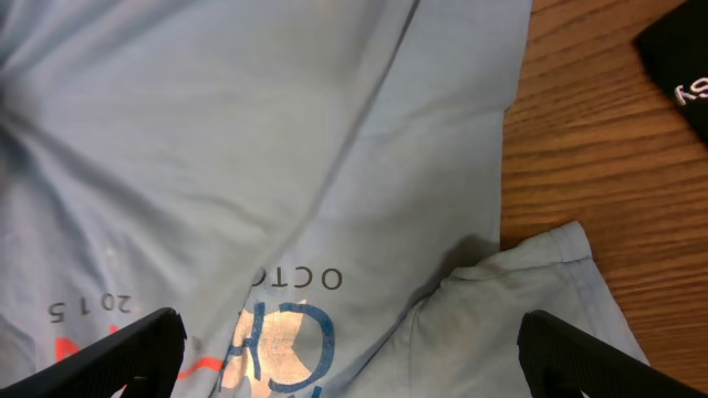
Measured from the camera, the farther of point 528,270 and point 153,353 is point 528,270.
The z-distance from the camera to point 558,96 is 182 millimeters.
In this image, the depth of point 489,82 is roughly 188 millimeters.
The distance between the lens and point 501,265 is 197 millimeters.
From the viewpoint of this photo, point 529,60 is 183 millimeters away.
